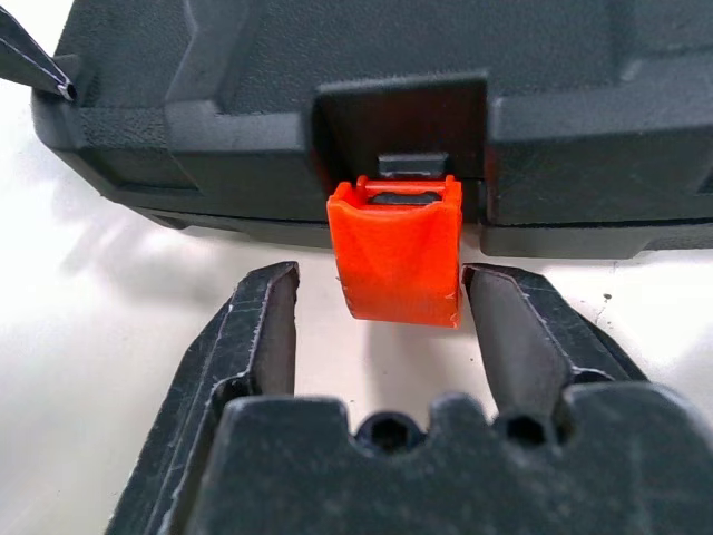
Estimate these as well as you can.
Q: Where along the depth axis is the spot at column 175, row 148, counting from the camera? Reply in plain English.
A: The spot at column 175, row 148 is at a depth of 9.9 centimeters.
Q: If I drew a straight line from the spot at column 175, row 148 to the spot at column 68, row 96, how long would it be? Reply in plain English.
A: From the spot at column 175, row 148 to the spot at column 68, row 96 it is 5.3 centimeters.
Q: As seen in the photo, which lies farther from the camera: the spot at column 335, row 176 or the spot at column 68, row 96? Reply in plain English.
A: Comparing how far the spot at column 335, row 176 and the spot at column 68, row 96 are from the camera, the farther is the spot at column 68, row 96.
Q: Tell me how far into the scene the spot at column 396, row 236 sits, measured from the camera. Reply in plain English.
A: Seen from the camera, the spot at column 396, row 236 lies at a depth of 9.1 centimeters.
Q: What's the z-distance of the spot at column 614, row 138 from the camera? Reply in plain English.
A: The distance between the lens and the spot at column 614, row 138 is 7.1 centimeters.
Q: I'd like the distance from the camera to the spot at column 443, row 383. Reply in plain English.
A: The distance from the camera to the spot at column 443, row 383 is 11.9 centimeters.
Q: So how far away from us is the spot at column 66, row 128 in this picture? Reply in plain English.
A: The camera sees the spot at column 66, row 128 at a depth of 12.5 centimeters.
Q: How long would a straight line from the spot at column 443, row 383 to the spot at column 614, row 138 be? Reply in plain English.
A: distance from the spot at column 443, row 383 to the spot at column 614, row 138 is roughly 7.3 centimeters
